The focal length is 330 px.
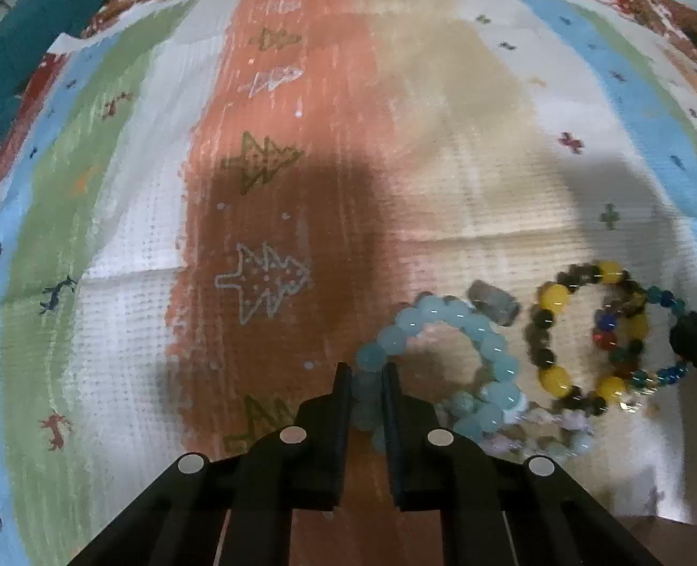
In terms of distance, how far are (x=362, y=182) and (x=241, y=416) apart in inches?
4.61

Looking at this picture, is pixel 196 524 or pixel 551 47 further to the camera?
pixel 551 47

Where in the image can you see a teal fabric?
[12, 48]

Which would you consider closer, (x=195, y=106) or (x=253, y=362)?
(x=253, y=362)

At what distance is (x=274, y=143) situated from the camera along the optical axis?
16.1 cm

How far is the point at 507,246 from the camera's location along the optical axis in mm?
141

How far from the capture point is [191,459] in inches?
2.46

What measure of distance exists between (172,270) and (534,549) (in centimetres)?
16.3

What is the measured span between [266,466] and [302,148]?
0.481 feet

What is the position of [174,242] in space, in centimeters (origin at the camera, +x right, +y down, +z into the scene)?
(-8.4, -2.0, 14.2)

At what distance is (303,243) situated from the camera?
0.467 feet

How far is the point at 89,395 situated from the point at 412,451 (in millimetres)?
152

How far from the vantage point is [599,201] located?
0.481ft

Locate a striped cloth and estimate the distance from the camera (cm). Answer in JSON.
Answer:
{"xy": [413, 155], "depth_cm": 15.8}

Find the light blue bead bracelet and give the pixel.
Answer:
(493, 342)

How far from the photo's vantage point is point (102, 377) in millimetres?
121

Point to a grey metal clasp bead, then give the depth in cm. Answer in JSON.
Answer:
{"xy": [493, 302], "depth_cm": 13.2}

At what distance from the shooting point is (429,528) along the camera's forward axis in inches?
3.97

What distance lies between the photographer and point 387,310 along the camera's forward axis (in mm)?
132

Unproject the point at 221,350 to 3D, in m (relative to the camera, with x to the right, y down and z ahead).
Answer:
(-0.052, 0.027, 0.126)

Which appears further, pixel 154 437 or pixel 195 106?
pixel 195 106
